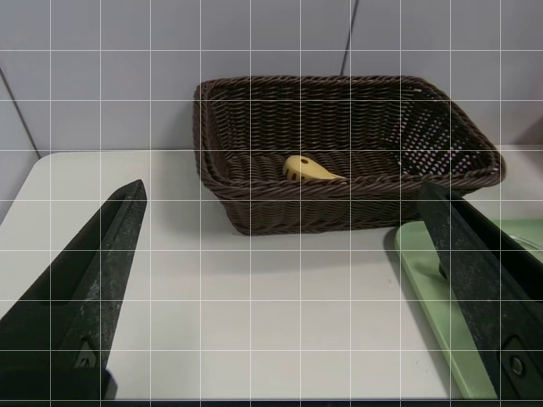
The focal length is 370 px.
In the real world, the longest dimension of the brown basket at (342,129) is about 0.30m.
